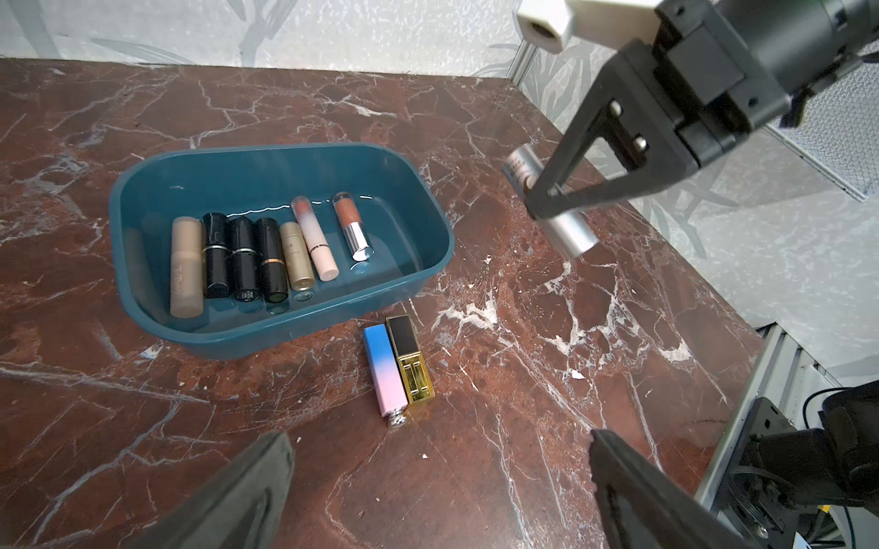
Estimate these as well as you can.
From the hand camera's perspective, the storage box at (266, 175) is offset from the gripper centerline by 0.03 m up.
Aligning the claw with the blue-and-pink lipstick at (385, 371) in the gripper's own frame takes 0.04 m left and 0.10 m down.
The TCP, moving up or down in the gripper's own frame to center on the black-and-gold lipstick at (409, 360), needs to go 0.10 m down.
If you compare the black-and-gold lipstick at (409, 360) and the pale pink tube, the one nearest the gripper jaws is the black-and-gold lipstick.
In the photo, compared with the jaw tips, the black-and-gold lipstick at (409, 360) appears higher.
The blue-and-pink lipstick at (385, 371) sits 0.17 m from the gripper's fingertips.
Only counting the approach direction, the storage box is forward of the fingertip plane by 0.24 m.
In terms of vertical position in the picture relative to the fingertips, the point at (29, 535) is further down.
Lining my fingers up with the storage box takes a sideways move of 0.16 m left.
